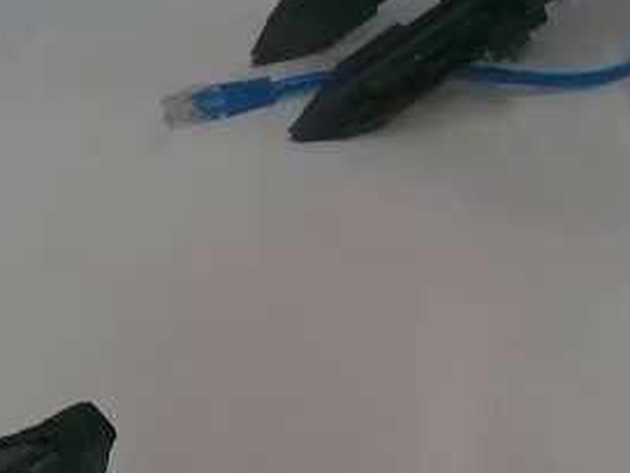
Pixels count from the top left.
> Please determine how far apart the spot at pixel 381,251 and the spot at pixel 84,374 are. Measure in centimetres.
About 9.3 centimetres
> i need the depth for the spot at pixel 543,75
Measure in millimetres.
About 339 millimetres
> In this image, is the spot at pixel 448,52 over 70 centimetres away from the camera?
No
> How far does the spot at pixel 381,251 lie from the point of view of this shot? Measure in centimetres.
About 27.6 centimetres
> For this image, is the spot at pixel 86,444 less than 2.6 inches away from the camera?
No
